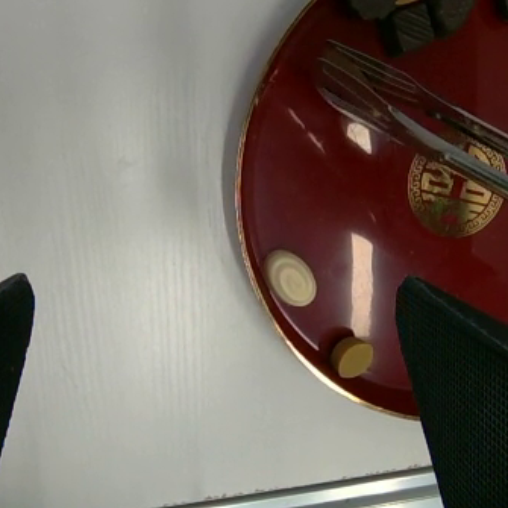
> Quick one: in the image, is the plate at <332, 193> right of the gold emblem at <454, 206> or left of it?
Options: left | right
left
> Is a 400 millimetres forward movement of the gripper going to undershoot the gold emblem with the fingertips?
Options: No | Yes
No
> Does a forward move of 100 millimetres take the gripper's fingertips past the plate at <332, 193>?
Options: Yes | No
No
